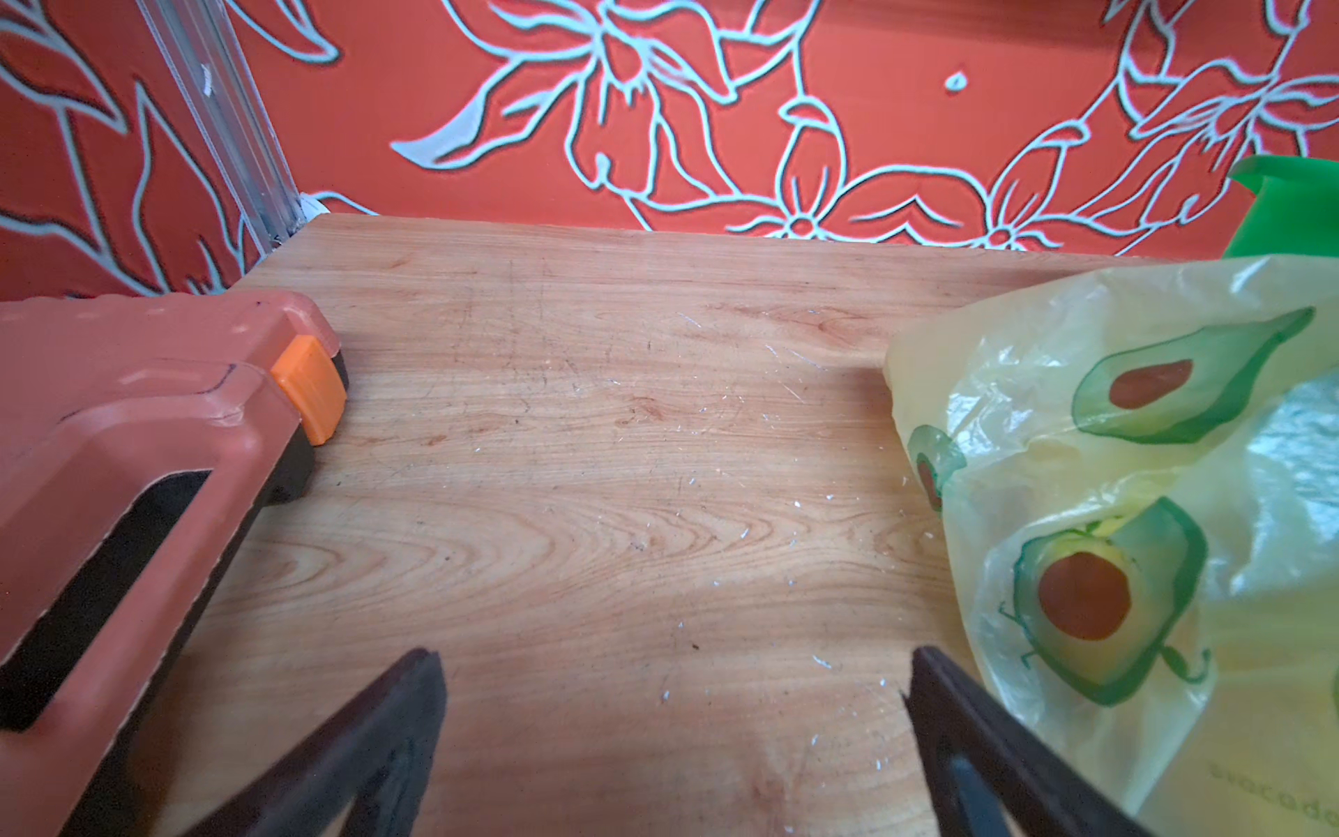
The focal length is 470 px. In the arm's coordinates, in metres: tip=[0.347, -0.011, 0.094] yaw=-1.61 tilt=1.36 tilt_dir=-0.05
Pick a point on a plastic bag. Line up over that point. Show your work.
Plastic bag: at (1118, 408)
Going straight down, the gripper lands at: (660, 793)
Error right in the image ≈ 0.152 m
Error up in the image ≈ 0.082 m
Image right, in the arm's axes = (cos(yaw), sin(yaw)) = (cos(-1.61), sin(-1.61)) = (-0.039, -0.999)
Image up, in the arm's axes = (-sin(yaw), cos(yaw)) = (0.999, -0.039)
Move = error right * image right + error up * image up = 0.152 * (-0.039, -0.999) + 0.082 * (0.999, -0.039) = (0.076, -0.155) m
New position = tip + move = (0.347, -0.011) + (0.076, -0.155) = (0.423, -0.166) m
Distance to move = sqrt(0.076^2 + (-0.155)^2) = 0.173 m
Lined up before moving (within 0.02 m)? 0.173 >= 0.02, so no
